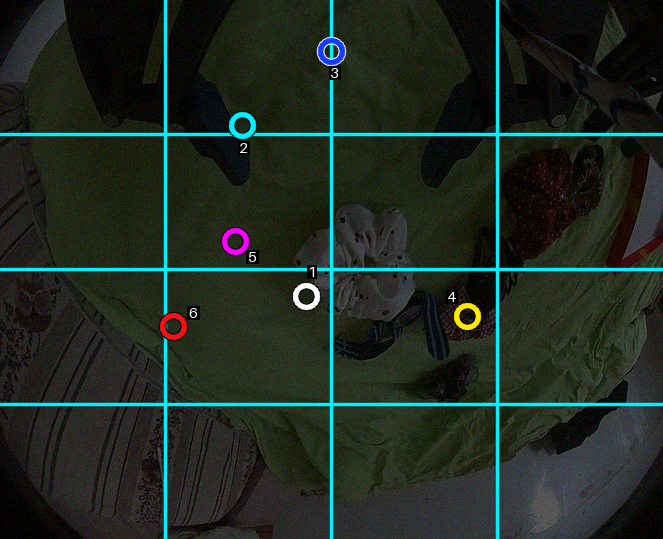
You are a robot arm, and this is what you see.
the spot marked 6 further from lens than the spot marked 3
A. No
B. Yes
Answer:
B
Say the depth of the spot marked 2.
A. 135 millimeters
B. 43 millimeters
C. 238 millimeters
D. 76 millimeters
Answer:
A
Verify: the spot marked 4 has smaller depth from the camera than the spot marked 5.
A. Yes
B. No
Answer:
B
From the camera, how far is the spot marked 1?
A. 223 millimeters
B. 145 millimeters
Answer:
A
